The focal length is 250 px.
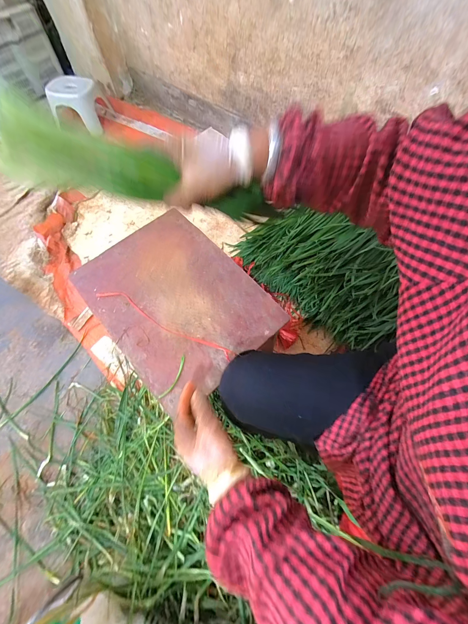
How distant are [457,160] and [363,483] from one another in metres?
0.38

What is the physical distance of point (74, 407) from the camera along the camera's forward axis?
0.79m

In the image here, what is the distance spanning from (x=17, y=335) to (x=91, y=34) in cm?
190.8

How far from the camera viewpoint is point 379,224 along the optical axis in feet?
1.08

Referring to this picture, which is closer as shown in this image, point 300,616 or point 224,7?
point 300,616

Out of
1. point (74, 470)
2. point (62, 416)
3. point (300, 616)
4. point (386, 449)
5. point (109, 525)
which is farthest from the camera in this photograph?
point (62, 416)

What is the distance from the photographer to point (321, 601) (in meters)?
0.20

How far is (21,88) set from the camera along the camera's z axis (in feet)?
5.53

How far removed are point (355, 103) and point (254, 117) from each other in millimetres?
551

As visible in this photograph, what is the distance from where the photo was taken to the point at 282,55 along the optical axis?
114.7 cm

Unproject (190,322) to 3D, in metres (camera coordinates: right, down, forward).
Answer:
(-0.097, 0.023, 0.546)

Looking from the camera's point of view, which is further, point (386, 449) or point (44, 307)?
point (44, 307)

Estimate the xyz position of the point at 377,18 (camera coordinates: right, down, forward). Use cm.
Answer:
(46.5, -95.3, 80.2)

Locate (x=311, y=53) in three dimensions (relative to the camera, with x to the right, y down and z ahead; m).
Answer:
(0.327, -1.092, 1.043)

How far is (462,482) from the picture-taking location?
18.7 centimetres

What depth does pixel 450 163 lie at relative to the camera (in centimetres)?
22.7

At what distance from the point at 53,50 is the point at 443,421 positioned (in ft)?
9.19

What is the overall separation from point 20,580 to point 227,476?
0.80 m

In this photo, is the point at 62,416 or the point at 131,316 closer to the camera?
the point at 131,316

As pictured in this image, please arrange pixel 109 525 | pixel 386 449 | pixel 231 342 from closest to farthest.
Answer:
pixel 386 449, pixel 231 342, pixel 109 525

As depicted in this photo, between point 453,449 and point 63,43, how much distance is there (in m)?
2.79

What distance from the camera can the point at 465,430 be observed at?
0.18 metres

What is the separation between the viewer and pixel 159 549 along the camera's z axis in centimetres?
53.7
